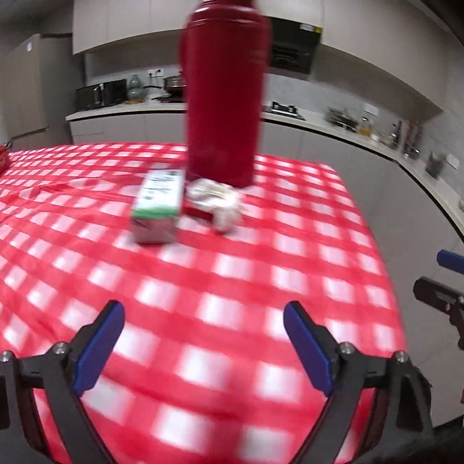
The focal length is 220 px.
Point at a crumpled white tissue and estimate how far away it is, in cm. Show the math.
Location: (219, 203)
Opposite edges: (206, 212), (232, 186)
Size in the image = sqrt((232 - 206)**2 + (212 - 186)**2) = 37 px
Physical size ~ 4.8 cm
Depth = focal length * physical size / size in the image = 220 * 4.8 / 37 = 28.5 cm
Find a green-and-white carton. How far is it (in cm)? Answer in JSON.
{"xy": [159, 205], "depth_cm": 24.7}
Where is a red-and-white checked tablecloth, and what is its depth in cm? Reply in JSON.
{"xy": [244, 286], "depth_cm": 21.4}
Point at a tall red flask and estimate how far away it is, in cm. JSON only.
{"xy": [223, 107], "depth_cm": 26.5}
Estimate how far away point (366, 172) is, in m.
1.278
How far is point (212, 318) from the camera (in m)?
0.188
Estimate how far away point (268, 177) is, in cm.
39.1
